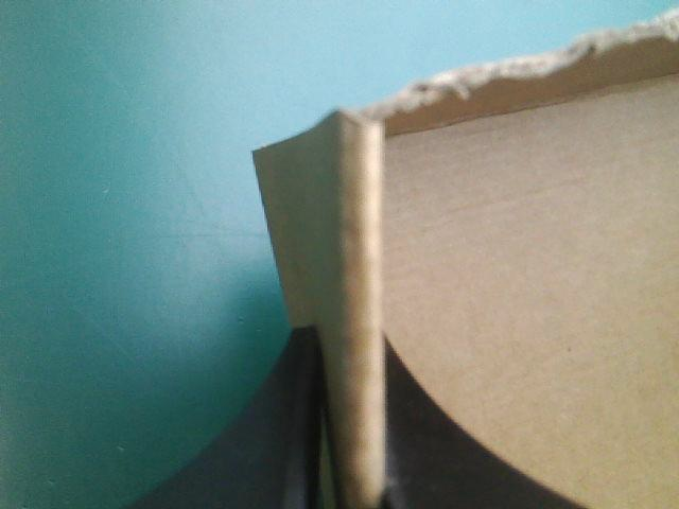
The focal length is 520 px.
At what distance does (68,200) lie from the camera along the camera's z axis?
0.25m

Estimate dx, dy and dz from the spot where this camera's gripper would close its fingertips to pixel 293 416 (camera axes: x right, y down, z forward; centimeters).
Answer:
(-0.8, -0.3, -4.0)

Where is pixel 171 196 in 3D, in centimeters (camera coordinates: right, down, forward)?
(-8.1, -1.5, 25.9)

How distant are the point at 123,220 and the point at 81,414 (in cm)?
8.8

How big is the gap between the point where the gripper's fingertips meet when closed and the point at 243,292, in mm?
146

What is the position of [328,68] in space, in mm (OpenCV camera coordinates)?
(-4, -90, 295)

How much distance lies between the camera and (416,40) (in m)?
0.31

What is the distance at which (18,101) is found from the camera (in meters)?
0.25

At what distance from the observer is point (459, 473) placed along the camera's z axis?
0.07 metres

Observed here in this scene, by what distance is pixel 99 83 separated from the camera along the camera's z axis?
0.26 meters

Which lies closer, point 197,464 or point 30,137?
point 197,464

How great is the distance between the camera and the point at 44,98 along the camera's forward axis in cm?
25.2

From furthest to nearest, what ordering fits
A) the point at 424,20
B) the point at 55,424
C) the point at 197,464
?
the point at 424,20 > the point at 55,424 > the point at 197,464

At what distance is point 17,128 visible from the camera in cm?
24.6

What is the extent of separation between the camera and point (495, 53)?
0.32 meters

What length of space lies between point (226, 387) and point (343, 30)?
8.04 inches

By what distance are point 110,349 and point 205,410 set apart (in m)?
0.05

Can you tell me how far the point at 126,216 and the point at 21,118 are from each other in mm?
66

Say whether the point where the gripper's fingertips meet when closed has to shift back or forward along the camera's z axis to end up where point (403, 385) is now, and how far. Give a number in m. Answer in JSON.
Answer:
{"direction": "back", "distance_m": 0.031}

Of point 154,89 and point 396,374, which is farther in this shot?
point 154,89

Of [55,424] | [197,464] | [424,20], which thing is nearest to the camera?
[197,464]

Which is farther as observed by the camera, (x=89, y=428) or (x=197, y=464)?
(x=89, y=428)

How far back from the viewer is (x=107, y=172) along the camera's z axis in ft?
0.83

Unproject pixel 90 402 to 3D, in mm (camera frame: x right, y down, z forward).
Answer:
(-107, 76, 231)

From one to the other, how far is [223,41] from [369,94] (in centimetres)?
8.4

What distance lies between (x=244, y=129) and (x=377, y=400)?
0.702ft

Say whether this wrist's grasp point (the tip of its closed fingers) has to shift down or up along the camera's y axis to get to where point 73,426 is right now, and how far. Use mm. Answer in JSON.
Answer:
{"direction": "down", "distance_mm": 54}
